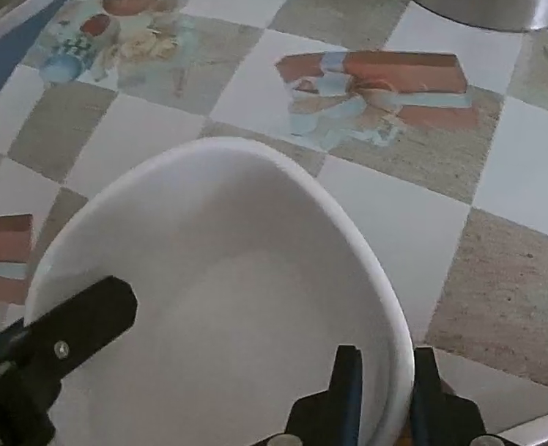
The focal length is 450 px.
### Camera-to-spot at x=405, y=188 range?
about 18.4 centimeters

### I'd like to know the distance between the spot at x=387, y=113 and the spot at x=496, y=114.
about 5.2 centimeters

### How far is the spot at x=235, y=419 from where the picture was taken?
about 15.9 centimeters

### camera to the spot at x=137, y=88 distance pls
about 24.1 centimeters

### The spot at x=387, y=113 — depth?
about 20.0 centimeters

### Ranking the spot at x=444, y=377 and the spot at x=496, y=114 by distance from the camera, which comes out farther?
the spot at x=496, y=114

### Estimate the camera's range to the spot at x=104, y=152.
about 23.1 centimeters

